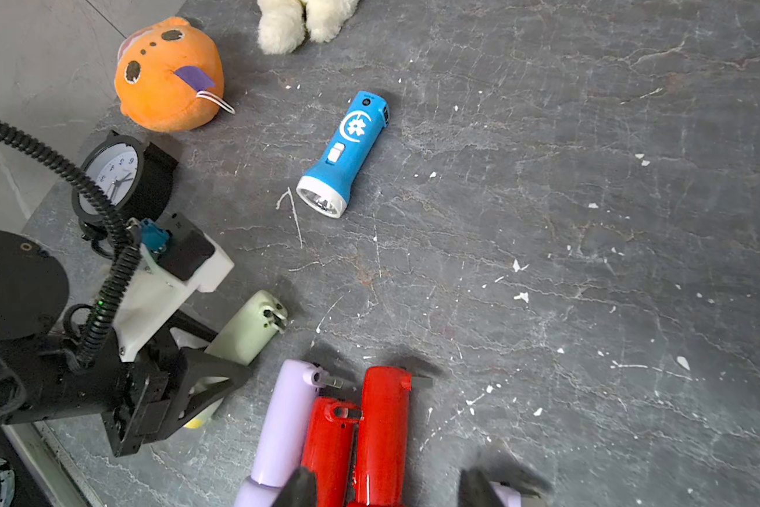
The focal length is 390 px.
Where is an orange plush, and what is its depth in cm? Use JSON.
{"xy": [169, 82], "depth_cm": 39.7}
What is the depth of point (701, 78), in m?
0.317
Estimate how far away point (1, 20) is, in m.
0.488
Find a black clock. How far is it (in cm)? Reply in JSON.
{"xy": [130, 169], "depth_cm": 44.0}
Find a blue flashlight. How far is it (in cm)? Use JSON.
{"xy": [324, 184], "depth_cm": 34.4}
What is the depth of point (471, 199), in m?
0.345
